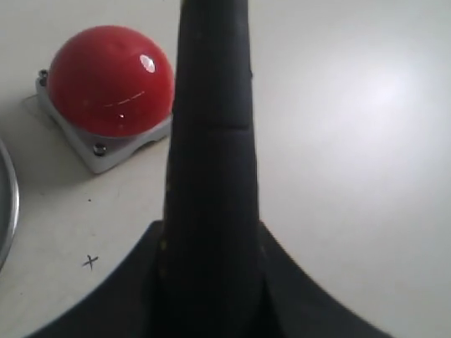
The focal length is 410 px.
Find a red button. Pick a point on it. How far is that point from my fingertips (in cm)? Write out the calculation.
Where the fingertips would meet: at (211, 248), depth ≈ 12.0 cm
Red button: at (111, 78), depth ≈ 27.1 cm
Forward = object depth - fingertip depth = 27.1 - 12.0 = 15.1 cm
Right of the fingertips ≈ -6.4 cm
Down from the fingertips ≈ -7.2 cm
Distance = √(forward² + right² + down²) = √(15.1² + (-6.4)² + (-7.2)²) = 17.9 cm
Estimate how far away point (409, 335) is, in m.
0.317
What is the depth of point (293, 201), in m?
0.347
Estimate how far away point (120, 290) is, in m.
0.074
